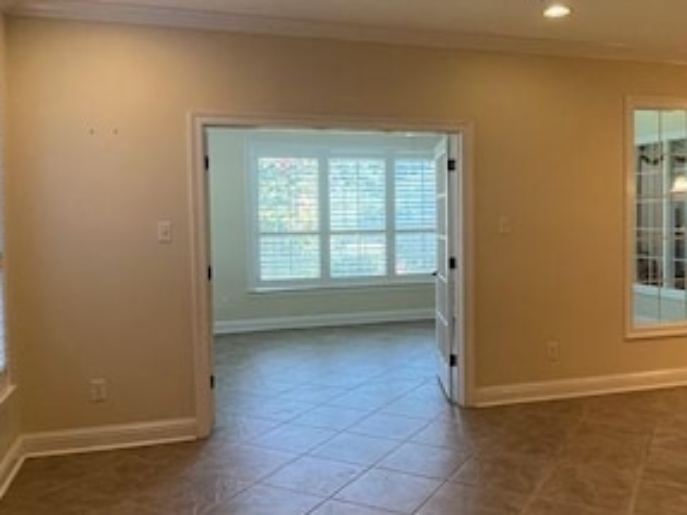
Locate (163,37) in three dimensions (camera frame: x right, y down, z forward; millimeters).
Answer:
(-1047, -1313, 3948)

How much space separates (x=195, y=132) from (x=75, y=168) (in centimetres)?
70

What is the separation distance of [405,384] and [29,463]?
8.92 ft

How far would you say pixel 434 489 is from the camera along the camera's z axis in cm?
335

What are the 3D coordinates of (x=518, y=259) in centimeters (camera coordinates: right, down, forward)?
(126, 1, 464)

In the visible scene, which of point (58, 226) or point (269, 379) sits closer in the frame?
point (58, 226)

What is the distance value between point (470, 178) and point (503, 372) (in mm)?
1399

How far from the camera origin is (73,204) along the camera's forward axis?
12.8 feet

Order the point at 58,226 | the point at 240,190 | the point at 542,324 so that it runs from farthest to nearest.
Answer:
the point at 240,190 > the point at 542,324 > the point at 58,226

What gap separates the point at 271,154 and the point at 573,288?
13.9ft

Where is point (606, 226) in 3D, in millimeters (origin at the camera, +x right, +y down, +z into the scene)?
(1974, -241, 4797)

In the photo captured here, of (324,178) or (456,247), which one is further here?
(324,178)

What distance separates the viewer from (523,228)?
4.63 meters

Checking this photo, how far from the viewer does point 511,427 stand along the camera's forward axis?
4196 mm

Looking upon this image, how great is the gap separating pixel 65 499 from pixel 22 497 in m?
0.23

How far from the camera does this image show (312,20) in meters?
4.05

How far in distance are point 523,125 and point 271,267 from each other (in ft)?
13.6

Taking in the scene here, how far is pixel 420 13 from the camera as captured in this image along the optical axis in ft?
12.8

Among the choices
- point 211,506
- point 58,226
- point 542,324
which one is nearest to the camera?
point 211,506

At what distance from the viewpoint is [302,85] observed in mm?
4174

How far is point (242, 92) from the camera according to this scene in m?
4.08

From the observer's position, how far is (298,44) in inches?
164

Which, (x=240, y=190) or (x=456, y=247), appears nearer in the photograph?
(x=456, y=247)
